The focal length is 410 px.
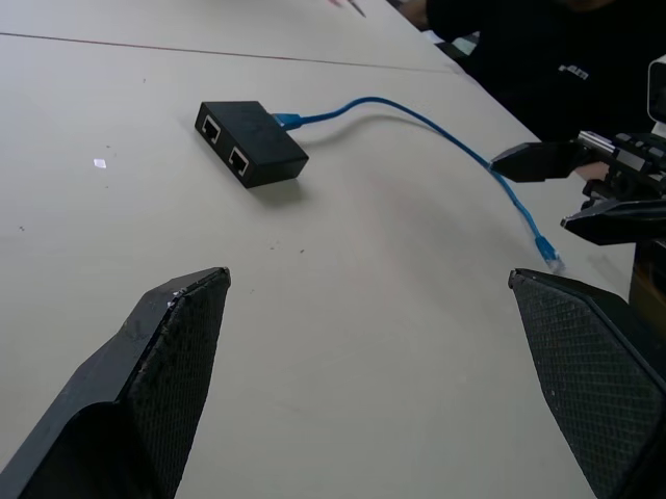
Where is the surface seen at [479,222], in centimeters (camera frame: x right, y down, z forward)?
(12.7, -2.5, 35.8)

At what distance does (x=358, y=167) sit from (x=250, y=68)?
0.376 ft

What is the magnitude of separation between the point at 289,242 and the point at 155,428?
166mm

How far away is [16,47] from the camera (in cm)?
20.5

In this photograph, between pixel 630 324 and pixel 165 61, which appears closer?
pixel 630 324

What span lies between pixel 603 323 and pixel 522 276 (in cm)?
3.1

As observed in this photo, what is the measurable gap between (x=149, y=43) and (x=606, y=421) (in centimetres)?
30.8

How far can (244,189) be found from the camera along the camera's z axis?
23.3 cm

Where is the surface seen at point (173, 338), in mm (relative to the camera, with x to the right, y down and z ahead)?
(-27, 15, 70)

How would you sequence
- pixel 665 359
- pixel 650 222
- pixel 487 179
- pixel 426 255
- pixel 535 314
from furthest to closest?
1. pixel 487 179
2. pixel 426 255
3. pixel 650 222
4. pixel 535 314
5. pixel 665 359

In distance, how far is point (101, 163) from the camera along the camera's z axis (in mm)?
190

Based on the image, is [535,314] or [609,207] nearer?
[535,314]

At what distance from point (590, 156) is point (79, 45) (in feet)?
1.098

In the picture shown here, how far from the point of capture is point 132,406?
2.27 inches

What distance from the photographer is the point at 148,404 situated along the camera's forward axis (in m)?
0.062

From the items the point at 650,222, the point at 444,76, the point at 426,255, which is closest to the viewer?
the point at 650,222

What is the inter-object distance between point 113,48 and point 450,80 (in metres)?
0.541

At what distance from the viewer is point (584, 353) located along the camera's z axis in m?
0.073

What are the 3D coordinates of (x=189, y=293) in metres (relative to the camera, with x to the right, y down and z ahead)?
(-0.027, 0.008, 0.078)

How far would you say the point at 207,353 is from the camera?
8.6 cm

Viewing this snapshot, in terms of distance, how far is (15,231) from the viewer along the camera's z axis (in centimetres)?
15.0

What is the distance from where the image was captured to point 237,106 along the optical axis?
0.254 m

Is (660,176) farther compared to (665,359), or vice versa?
(660,176)
